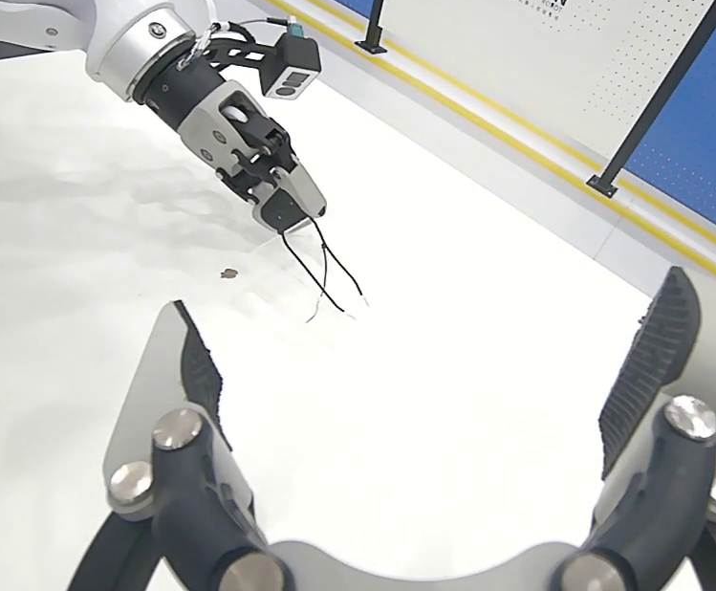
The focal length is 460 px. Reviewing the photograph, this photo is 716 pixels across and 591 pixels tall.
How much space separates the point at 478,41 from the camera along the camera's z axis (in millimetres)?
1778

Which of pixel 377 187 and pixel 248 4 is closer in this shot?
pixel 377 187

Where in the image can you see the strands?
(310,270)

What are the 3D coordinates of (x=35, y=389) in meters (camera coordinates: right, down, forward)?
(-0.199, 0.058, 0.327)

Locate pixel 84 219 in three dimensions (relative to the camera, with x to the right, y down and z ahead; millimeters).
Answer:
(-229, -63, 425)

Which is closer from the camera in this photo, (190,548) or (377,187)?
(190,548)

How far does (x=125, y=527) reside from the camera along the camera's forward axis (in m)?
0.09

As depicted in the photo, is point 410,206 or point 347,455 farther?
point 410,206

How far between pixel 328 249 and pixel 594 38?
65.26 inches

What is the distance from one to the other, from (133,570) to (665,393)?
0.09m

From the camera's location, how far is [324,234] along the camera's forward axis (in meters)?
0.47

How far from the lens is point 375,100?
5.926ft

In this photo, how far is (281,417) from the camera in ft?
1.13

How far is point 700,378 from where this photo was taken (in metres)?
0.07

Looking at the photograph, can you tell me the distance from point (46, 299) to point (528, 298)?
1.339 feet

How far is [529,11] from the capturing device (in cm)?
160.2

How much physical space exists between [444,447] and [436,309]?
0.429 ft

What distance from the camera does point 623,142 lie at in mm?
1642
